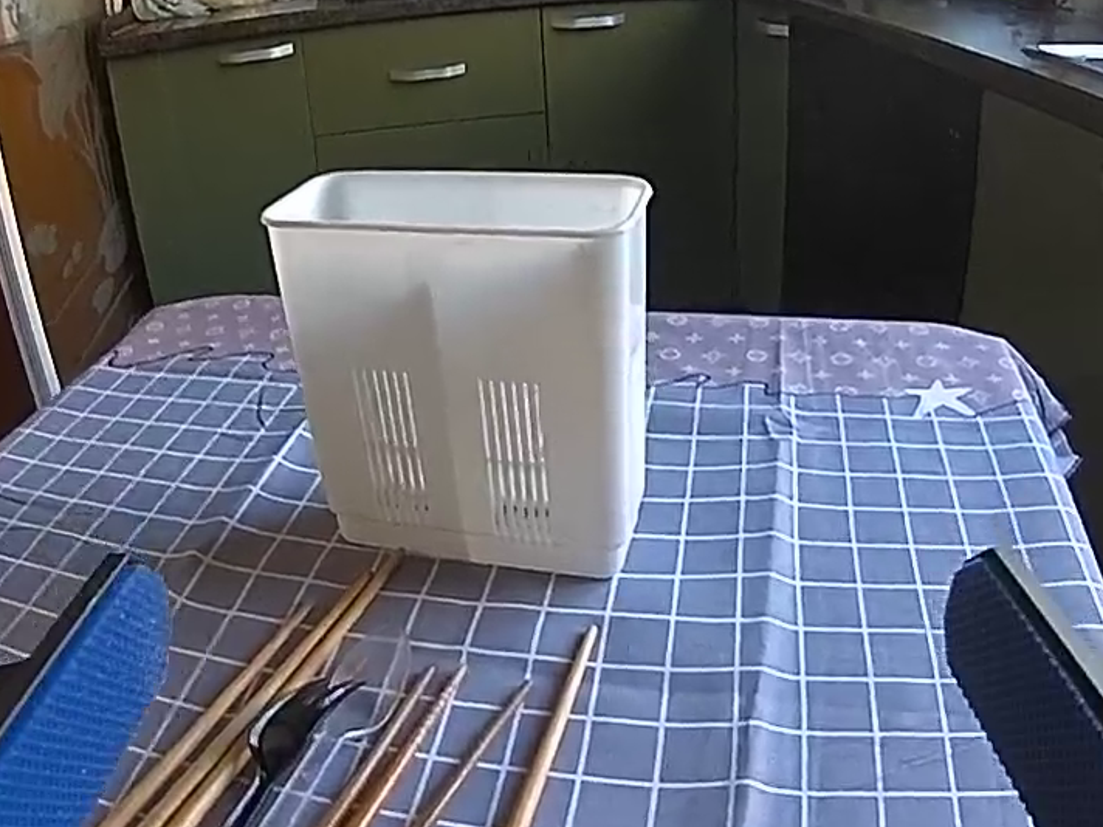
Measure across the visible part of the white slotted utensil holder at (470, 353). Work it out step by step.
True size: about 16.5 cm
Opposite edges: (450, 559), (456, 171)
Apparent size = sqrt((456 - 450)^2 + (559 - 171)^2) = 388 px
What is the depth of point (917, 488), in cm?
42.9
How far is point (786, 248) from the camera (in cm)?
178.1
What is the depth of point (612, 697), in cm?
33.0
